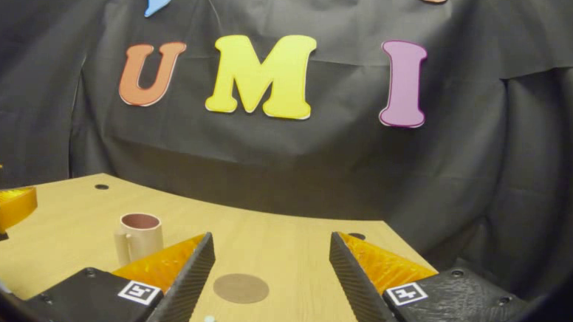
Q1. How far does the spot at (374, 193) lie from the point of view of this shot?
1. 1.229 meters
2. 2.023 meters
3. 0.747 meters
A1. 3

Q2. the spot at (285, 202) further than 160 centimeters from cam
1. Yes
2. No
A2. 2

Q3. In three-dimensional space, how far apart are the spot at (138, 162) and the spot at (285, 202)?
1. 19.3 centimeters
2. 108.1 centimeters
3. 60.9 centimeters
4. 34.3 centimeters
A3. 3

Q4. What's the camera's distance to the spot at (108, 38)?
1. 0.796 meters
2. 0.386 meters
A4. 1

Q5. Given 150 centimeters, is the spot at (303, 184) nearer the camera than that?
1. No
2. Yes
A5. 2

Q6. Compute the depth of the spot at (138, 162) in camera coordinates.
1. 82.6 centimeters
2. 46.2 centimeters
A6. 1

